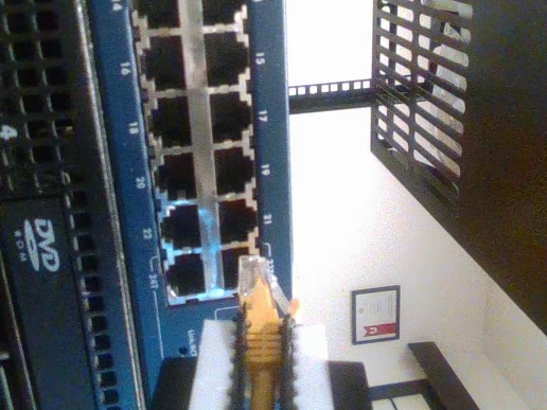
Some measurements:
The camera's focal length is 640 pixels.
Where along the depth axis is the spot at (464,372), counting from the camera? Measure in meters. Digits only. 4.896
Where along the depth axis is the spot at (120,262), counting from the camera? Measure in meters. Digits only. 0.159
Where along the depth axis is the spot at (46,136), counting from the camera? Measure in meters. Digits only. 0.140
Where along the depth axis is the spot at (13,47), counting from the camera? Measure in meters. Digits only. 0.132
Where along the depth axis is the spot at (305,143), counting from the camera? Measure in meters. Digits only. 4.087
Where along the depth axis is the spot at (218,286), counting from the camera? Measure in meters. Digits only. 0.175
